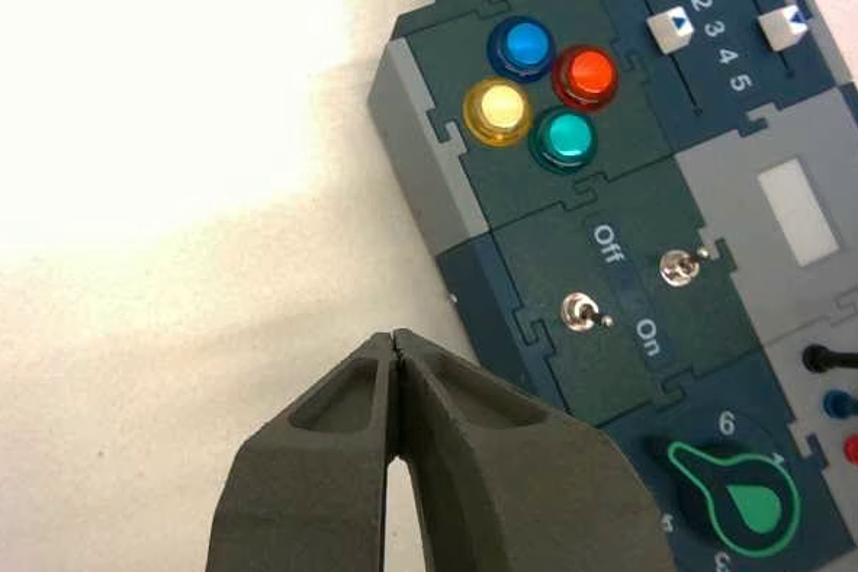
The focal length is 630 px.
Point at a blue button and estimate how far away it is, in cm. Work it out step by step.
Location: (519, 44)
Opposite edges: (488, 50), (553, 50)
Size in the image = 553 − 488 = 65 px
True size ≈ 3.1 cm
Distance from the camera = focal length × true size / size in the image = 630 × 3.1 / 65 = 30.0 cm
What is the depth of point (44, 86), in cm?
36.1
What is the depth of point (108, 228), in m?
0.35
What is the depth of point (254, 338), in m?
0.36
